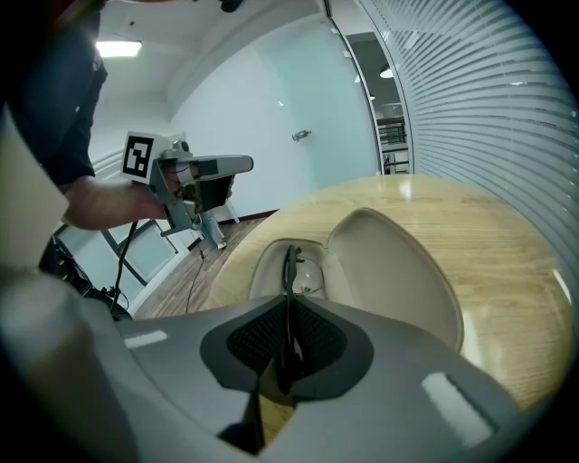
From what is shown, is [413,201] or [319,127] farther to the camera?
[319,127]

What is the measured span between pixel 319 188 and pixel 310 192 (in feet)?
0.442

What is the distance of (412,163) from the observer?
4.410 feet

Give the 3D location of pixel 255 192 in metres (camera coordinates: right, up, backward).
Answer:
(-0.573, 0.585, -2.085)

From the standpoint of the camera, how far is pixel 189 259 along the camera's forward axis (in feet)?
6.753

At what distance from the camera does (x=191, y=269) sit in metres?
1.747

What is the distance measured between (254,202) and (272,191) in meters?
0.428

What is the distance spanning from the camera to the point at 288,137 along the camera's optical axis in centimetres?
144.3

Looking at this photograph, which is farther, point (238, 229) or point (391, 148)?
point (238, 229)

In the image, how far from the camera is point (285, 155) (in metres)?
1.593

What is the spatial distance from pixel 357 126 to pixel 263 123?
108.8 centimetres

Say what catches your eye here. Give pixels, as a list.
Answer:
- lid [398,270]

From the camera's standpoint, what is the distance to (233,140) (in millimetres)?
1657

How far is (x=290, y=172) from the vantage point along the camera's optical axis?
170.3 centimetres

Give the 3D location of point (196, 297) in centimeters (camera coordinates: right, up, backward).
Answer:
(-102.4, -74.5, -120.6)

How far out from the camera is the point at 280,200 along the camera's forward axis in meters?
2.024

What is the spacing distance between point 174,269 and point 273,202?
2.159 meters

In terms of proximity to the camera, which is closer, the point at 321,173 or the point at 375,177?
the point at 375,177
